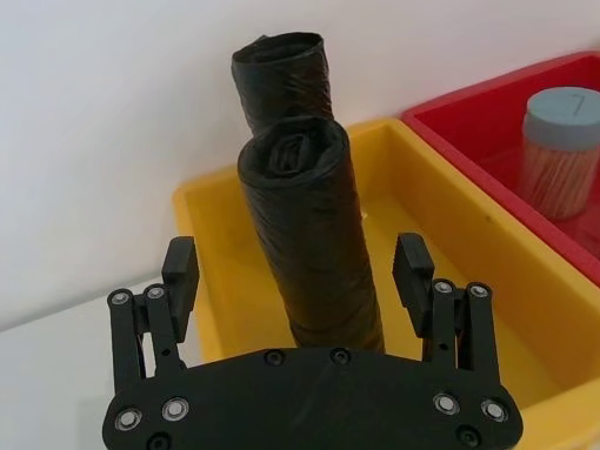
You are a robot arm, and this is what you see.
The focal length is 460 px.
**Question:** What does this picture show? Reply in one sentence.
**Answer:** A black two-fingered gripper is positioned in front of two black rolls standing in a yellow bin, with a red bin holding a lidded container beside it.

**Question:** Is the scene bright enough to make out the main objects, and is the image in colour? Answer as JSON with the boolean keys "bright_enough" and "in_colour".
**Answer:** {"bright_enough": true, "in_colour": true}

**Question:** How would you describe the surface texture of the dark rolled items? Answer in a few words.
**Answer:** Wrinkled and slightly shiny

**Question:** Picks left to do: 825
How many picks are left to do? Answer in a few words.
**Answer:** 825 picks

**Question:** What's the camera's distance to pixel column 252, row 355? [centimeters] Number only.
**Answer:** 11.9

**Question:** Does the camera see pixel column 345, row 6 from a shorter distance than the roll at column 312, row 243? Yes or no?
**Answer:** No

